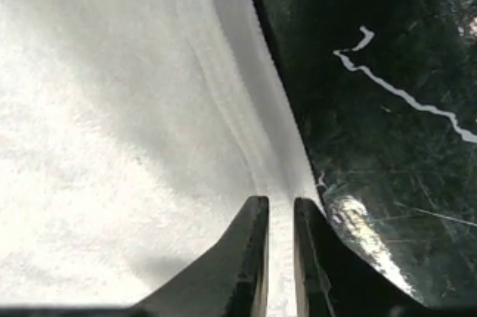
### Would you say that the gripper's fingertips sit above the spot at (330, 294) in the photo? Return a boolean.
True

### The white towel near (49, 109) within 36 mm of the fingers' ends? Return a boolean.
False

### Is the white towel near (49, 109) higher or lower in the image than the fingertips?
Higher

